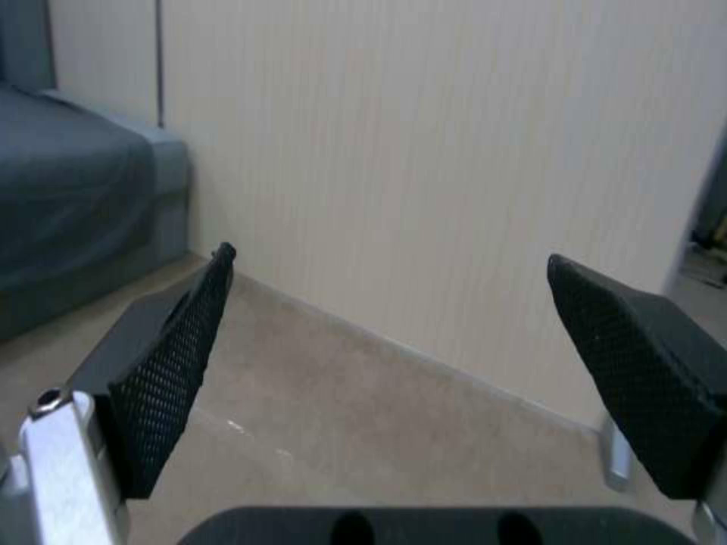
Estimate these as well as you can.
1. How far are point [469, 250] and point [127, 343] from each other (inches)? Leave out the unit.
34.8
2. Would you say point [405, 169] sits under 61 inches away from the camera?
Yep.
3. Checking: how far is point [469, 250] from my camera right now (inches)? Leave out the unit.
35.9
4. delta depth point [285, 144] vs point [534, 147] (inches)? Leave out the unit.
7.6
